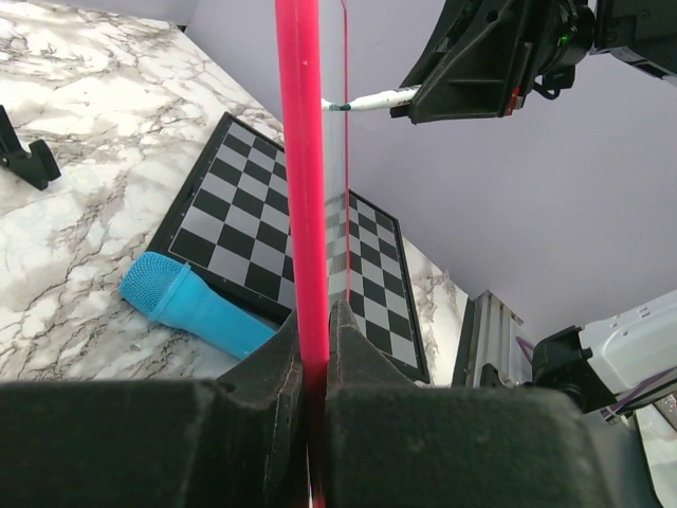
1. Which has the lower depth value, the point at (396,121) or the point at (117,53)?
the point at (117,53)
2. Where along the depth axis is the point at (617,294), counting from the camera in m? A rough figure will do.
about 0.68 m
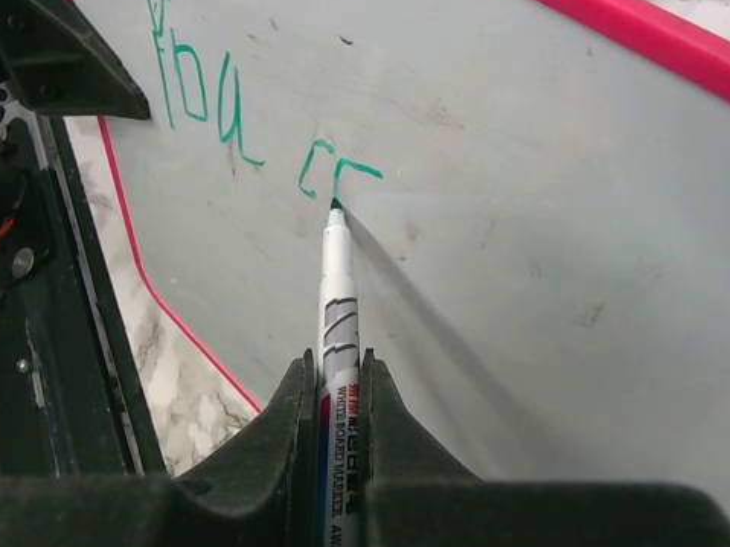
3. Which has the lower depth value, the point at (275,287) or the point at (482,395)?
the point at (482,395)
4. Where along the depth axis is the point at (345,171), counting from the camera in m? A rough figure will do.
about 0.17 m
